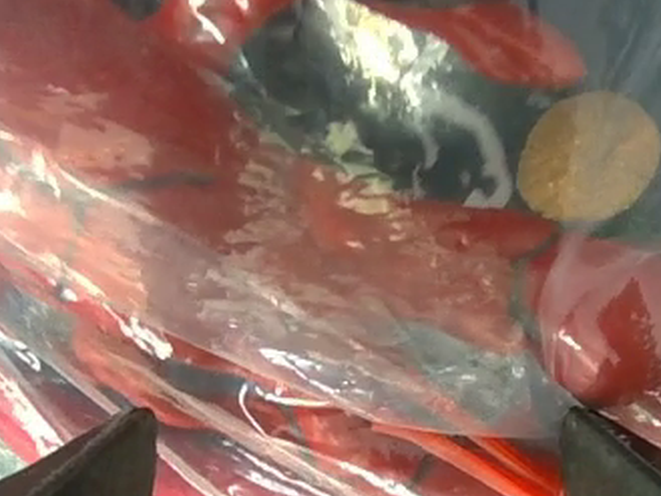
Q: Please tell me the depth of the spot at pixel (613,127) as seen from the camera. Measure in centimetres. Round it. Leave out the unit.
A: 13
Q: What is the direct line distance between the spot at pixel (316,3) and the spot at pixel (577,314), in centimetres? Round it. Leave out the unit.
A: 7
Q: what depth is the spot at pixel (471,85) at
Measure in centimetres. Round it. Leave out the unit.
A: 14
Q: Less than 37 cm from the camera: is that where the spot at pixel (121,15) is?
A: yep
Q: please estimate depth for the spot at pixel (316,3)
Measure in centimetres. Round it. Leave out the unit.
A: 15
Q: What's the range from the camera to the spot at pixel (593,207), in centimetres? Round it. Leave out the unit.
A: 14
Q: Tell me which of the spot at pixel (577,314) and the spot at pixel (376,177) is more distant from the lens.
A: spot at pixel (376,177)
